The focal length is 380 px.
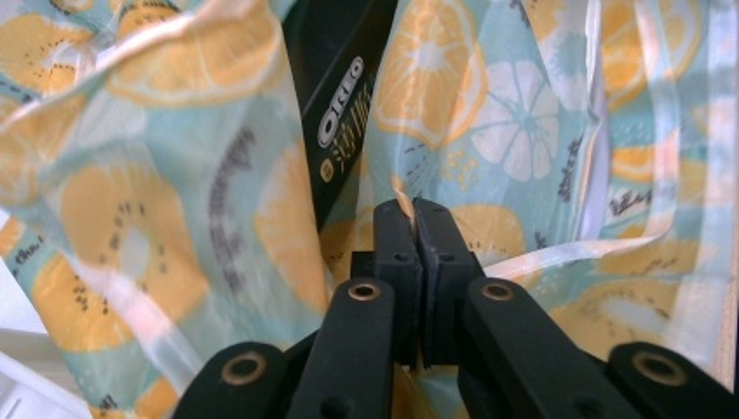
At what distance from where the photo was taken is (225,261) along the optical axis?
0.294 ft

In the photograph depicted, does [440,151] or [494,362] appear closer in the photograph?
[494,362]

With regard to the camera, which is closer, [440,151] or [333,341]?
[333,341]

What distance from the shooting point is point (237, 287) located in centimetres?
9.0

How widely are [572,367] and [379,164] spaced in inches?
3.16

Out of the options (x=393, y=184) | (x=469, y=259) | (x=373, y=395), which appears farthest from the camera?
(x=393, y=184)

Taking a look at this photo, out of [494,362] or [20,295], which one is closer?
[494,362]

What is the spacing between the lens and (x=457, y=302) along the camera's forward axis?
0.252 feet

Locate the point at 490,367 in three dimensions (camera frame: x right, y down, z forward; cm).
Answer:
(1.9, 2.5, 6.0)

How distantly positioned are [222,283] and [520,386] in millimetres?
68

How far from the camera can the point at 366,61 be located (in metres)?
0.153

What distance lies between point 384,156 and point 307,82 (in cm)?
4.5

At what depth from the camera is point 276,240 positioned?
93mm

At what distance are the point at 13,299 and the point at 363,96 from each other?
204 millimetres

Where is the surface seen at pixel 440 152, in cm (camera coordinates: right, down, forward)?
(2.4, -1.9, 12.9)

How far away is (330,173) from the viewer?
16.2 cm

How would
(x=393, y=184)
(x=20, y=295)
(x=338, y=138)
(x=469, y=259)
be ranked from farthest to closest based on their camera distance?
(x=20, y=295) > (x=338, y=138) > (x=393, y=184) > (x=469, y=259)

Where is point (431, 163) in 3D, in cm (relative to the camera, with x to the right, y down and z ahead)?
(2.0, -1.5, 12.5)

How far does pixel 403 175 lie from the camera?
11.3cm

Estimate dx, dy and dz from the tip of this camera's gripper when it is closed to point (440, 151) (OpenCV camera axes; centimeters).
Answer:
(1.4, -2.7, 1.5)

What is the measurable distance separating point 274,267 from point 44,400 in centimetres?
15.5

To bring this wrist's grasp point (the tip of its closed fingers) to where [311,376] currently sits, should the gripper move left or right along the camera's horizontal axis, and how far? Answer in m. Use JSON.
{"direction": "left", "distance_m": 0.018}

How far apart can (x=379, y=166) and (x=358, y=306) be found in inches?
2.40

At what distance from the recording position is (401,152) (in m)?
0.112

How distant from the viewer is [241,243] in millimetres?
91

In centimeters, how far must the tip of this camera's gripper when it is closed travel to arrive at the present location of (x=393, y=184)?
1.5

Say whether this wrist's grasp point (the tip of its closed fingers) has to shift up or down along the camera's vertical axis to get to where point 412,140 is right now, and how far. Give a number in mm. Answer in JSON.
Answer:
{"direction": "up", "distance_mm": 28}
